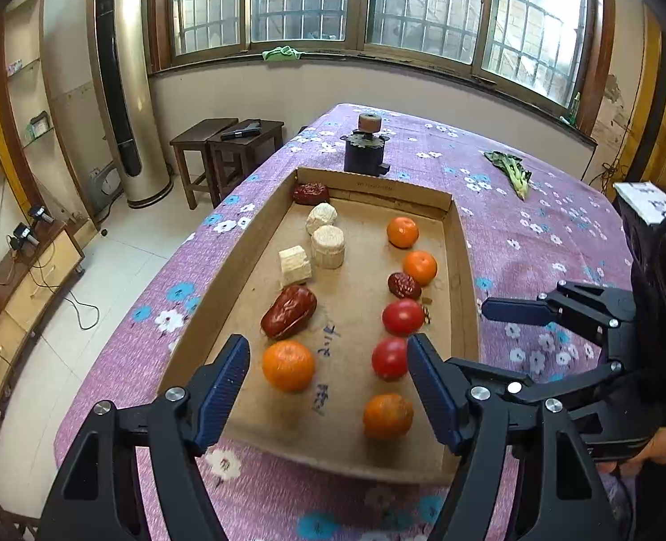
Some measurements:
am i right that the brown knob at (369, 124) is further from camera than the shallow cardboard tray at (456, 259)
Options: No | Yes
Yes
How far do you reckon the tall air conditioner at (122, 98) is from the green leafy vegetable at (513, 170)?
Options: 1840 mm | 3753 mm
1840 mm
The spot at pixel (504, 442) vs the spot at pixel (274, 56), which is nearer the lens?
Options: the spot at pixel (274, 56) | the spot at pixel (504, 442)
the spot at pixel (504, 442)
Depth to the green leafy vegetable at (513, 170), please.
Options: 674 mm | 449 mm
449 mm
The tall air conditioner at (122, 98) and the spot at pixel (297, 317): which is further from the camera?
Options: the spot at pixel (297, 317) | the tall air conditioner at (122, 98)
the tall air conditioner at (122, 98)
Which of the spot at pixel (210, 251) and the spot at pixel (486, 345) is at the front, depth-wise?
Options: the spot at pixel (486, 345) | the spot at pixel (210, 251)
the spot at pixel (486, 345)
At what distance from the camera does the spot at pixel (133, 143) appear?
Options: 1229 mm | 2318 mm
1229 mm
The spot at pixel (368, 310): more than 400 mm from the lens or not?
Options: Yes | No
No
